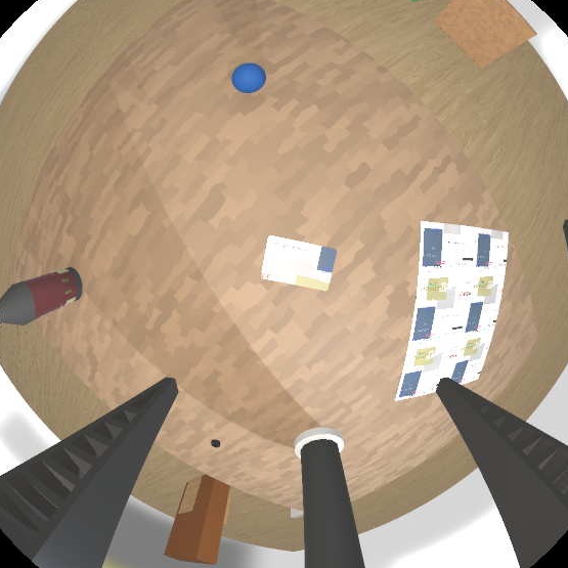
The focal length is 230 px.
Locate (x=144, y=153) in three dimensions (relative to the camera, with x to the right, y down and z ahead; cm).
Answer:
(-19.2, -18.0, 24.7)

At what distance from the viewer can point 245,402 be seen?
0.338m

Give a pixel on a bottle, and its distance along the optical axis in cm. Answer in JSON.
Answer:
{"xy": [39, 296], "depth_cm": 19.7}

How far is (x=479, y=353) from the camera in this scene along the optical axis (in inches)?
12.72

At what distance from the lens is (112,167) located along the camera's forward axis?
0.250 meters

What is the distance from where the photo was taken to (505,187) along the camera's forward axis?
1072 millimetres

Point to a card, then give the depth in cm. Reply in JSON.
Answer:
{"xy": [298, 263], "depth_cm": 28.4}

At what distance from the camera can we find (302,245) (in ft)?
0.915

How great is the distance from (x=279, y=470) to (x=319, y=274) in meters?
0.423

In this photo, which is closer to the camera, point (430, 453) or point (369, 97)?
point (369, 97)

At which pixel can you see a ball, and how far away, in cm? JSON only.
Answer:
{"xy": [249, 78], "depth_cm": 19.4}

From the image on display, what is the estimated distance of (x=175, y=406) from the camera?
0.345 m

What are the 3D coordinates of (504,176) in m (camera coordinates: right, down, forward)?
(1.634, -0.797, 1.051)

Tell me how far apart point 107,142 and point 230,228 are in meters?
0.255

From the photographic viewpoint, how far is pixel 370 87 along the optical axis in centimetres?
22.5

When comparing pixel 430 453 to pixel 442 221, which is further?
pixel 430 453

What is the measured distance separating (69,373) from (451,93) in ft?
12.894

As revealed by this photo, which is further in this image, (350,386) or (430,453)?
(430,453)

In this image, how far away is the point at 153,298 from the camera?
11.67 inches

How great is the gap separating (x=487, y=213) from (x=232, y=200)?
1.279 ft
